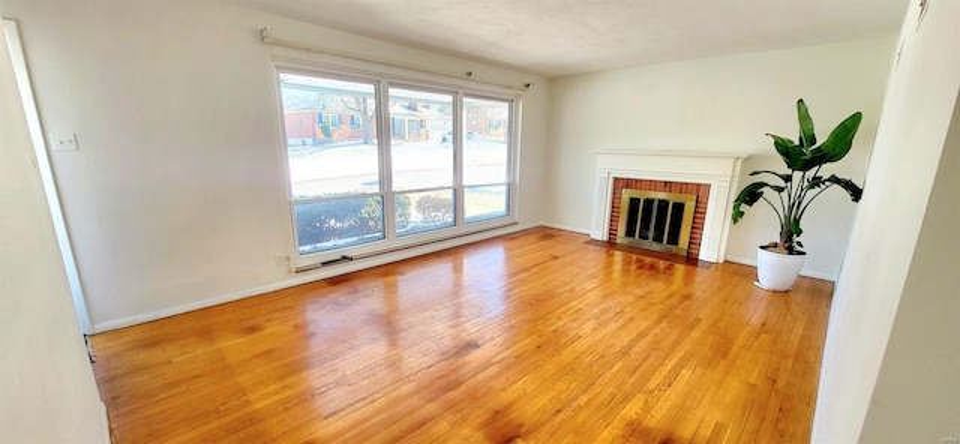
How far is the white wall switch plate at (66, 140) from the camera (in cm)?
243.3
